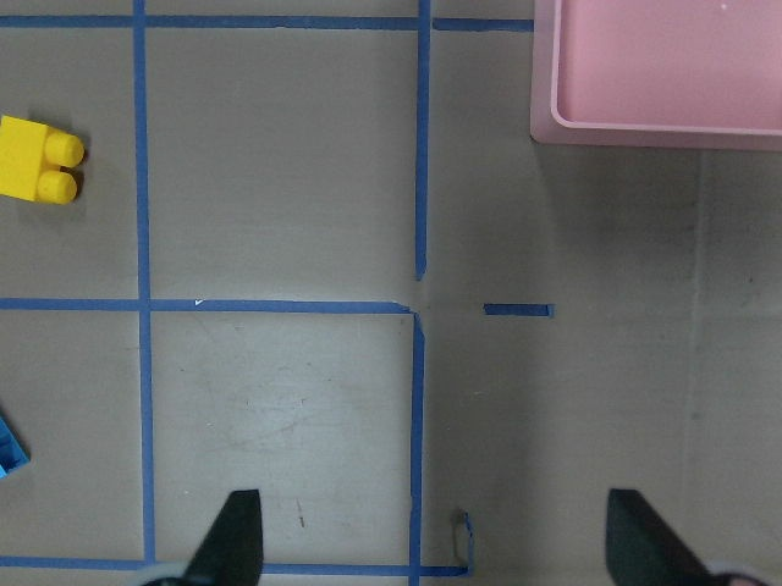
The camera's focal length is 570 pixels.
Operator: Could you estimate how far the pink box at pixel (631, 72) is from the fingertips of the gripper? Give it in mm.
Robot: 437 millimeters
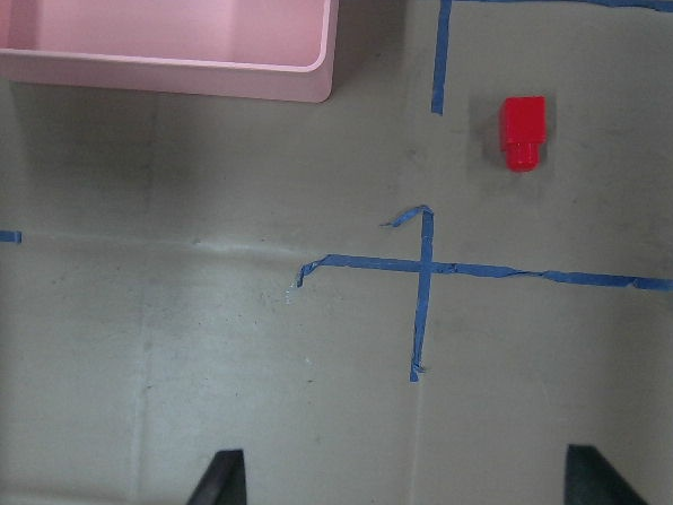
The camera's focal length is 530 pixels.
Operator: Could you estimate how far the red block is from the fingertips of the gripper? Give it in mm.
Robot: 337 millimeters
